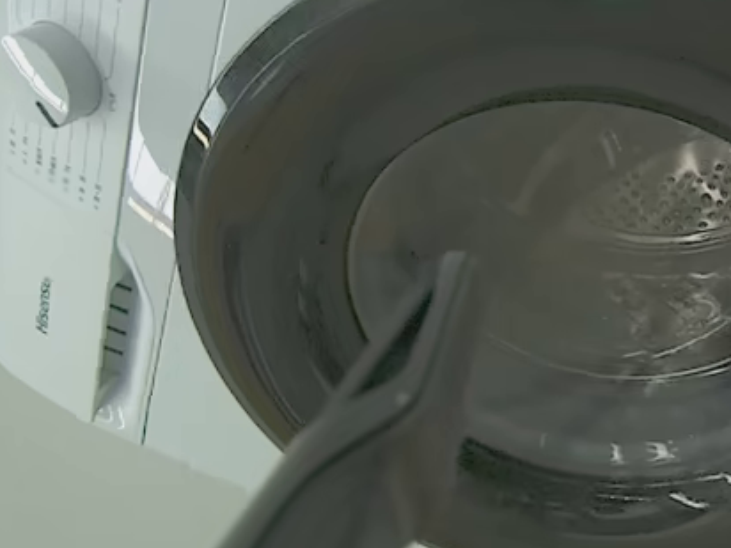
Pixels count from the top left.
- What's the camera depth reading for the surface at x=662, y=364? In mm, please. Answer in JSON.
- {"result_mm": 615}
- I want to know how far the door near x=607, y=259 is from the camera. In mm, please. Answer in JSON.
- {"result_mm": 568}
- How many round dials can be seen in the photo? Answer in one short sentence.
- There is one round dial.
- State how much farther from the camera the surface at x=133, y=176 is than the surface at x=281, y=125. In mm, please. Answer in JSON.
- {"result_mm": 108}
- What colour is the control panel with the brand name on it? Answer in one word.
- White
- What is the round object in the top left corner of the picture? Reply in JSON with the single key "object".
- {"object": "control knob"}
